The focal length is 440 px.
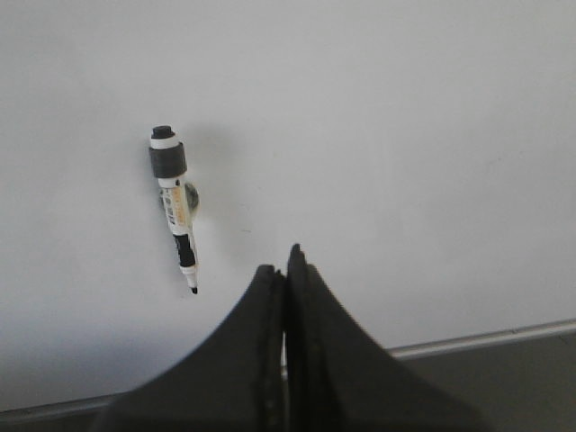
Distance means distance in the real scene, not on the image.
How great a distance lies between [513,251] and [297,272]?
0.374 m

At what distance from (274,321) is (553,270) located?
17.15 inches

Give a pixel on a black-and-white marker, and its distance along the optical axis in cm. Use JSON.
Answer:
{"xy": [175, 202], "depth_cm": 32.5}

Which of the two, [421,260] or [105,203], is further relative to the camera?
[421,260]

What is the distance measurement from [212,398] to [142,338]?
378mm

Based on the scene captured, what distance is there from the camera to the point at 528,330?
1.536ft

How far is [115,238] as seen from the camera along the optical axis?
0.356 metres

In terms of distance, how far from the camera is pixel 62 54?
29.3 cm

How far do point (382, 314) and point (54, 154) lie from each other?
1.048 ft

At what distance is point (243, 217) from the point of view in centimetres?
36.7

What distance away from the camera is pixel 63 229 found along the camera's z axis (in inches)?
13.59

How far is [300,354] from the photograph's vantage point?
3.61 inches

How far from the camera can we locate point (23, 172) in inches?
12.65

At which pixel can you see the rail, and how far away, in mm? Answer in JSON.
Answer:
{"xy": [486, 340], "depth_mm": 466}

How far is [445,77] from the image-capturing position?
0.341 meters

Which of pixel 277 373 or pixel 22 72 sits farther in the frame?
pixel 22 72

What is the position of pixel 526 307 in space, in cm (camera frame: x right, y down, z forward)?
(24.3, 11.4, 45.5)

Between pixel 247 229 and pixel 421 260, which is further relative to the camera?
pixel 421 260

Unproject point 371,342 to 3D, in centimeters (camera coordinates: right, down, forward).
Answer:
(1.6, 2.8, 8.4)

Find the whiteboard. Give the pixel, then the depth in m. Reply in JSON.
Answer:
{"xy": [405, 135], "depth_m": 0.357}
